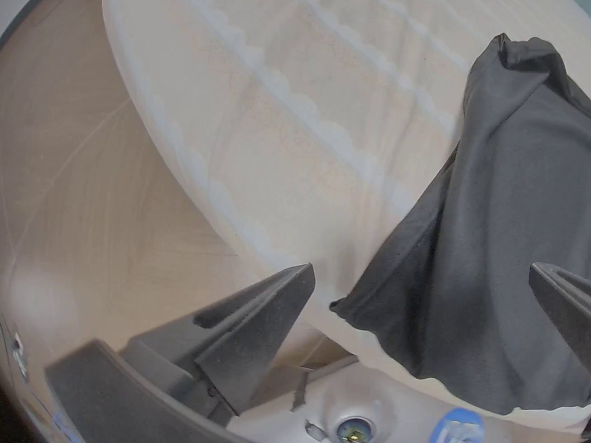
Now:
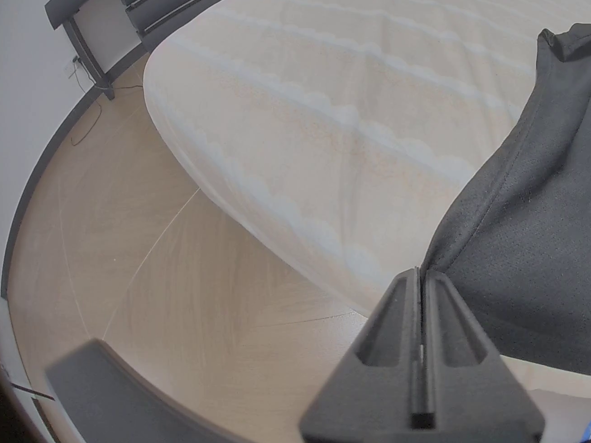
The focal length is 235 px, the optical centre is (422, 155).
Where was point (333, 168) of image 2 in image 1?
[222, 104]
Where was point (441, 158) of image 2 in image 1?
[324, 122]
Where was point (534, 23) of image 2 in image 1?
[496, 24]
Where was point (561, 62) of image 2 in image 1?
[503, 68]
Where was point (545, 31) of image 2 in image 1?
[502, 35]
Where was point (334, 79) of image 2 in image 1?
[260, 18]
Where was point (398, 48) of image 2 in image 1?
[338, 4]
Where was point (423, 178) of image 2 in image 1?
[298, 136]
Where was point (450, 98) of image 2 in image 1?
[362, 67]
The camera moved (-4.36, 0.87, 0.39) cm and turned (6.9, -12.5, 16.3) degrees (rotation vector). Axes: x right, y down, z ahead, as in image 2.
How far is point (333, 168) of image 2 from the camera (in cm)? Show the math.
Same point in image 1: (222, 104)
Lens distortion: too large to triangulate
Depth ≈ 13.9 cm
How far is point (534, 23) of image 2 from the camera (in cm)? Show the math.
Same point in image 1: (496, 24)
Lens distortion: too large to triangulate
Depth ≈ 29.8 cm
